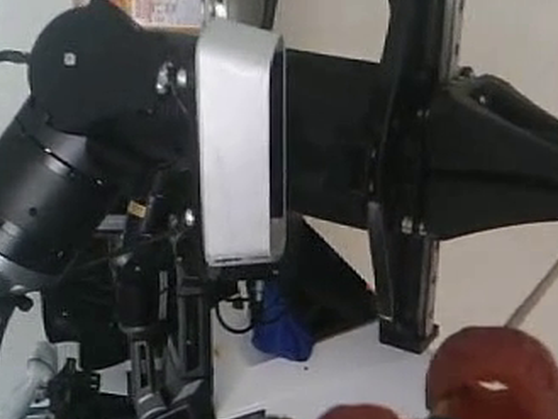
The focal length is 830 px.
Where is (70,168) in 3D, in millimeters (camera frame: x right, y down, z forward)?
(-96, -19, 399)

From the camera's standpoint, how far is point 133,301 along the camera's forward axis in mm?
1161

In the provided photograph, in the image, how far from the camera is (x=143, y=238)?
115.4 cm

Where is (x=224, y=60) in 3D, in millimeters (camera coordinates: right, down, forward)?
(-19, -52, 299)

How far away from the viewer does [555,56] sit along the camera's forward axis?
22.24 inches

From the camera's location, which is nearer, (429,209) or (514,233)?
(429,209)

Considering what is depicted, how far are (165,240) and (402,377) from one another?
497mm

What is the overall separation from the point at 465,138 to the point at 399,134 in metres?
0.026

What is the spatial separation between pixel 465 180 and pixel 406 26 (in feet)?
0.177

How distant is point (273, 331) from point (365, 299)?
15.7 cm

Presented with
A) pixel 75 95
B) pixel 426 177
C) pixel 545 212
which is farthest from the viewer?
pixel 75 95

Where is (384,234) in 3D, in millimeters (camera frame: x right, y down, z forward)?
(38, 9, 303)

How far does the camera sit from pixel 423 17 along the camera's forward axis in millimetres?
270

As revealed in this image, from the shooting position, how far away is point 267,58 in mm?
298

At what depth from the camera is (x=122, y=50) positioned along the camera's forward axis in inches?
13.73

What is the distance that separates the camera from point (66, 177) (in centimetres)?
40.1

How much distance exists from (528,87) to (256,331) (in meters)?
0.830

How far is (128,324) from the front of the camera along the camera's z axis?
116.7 cm

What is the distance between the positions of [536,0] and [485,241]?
0.189 meters

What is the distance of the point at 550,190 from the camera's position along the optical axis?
0.825 ft

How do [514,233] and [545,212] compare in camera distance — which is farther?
[514,233]

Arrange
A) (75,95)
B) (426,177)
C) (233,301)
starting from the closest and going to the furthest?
(426,177), (75,95), (233,301)
